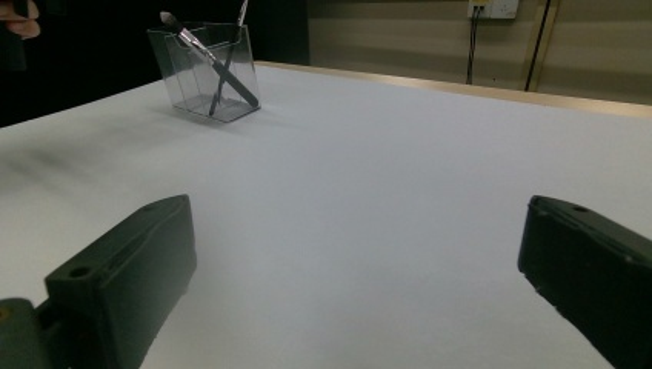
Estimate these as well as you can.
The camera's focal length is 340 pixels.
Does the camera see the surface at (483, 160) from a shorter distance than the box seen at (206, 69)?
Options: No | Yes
Yes
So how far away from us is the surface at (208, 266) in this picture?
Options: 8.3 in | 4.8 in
8.3 in
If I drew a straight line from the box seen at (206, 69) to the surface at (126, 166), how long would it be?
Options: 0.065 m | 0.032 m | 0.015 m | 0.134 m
0.134 m
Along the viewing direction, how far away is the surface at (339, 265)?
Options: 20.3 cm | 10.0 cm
20.3 cm
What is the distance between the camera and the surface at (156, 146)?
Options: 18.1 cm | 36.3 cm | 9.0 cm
36.3 cm
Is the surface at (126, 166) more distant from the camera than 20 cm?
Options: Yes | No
Yes
